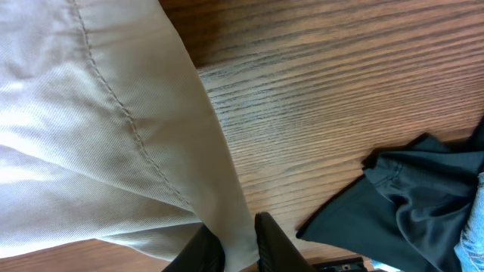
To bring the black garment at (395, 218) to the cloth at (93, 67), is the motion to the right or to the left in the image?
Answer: Left.
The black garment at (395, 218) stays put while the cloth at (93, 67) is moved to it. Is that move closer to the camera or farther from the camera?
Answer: Farther.
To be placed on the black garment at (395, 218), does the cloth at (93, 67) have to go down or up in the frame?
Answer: Down.
